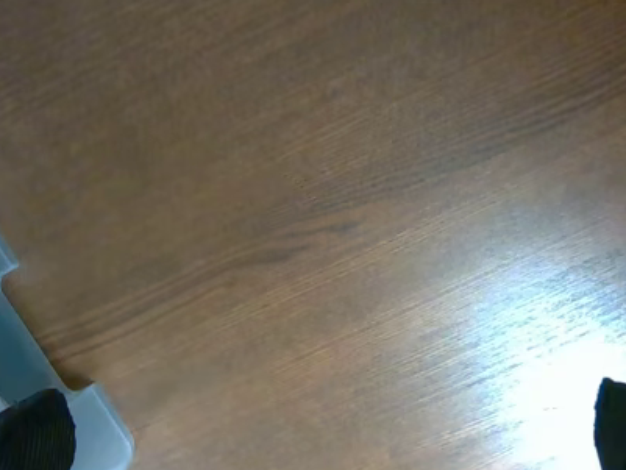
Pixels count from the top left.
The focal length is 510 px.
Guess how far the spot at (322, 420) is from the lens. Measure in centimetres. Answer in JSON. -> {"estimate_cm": 39.1}
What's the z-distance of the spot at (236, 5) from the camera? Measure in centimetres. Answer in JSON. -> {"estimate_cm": 34.4}
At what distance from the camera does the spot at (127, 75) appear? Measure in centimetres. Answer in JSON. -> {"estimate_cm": 34.9}
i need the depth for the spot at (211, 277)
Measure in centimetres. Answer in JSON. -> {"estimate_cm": 37.2}
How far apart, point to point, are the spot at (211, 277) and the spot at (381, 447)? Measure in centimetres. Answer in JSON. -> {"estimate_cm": 18.8}
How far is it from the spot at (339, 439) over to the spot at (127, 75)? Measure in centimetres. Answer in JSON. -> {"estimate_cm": 31.1}
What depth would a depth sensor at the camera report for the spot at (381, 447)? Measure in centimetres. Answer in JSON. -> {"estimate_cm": 39.6}
